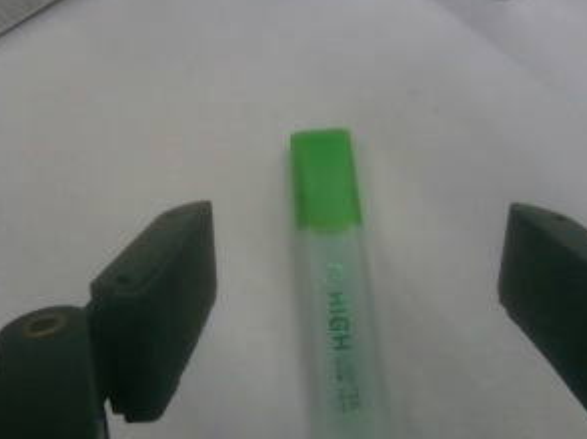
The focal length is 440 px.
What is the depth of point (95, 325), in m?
0.066
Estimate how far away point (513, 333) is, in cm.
15.3
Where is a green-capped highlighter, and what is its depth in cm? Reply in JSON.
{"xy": [349, 395], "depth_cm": 13.1}
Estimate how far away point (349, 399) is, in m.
0.131
